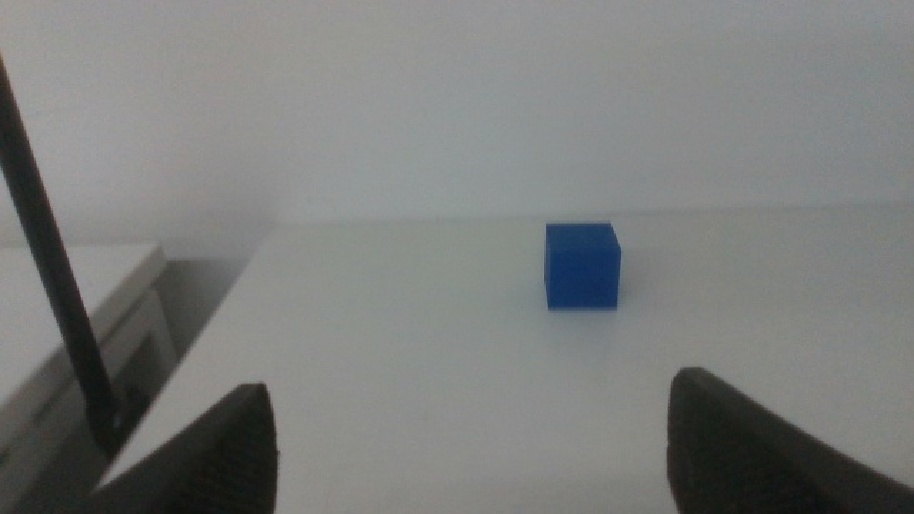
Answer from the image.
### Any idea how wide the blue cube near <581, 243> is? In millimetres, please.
The physical width of the blue cube near <581, 243> comes out to 54 millimetres.

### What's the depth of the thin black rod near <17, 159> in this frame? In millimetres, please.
The thin black rod near <17, 159> is at a depth of 395 millimetres.

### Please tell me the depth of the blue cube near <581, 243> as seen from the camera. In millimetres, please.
From the viewpoint of this photo, the blue cube near <581, 243> is 472 millimetres away.

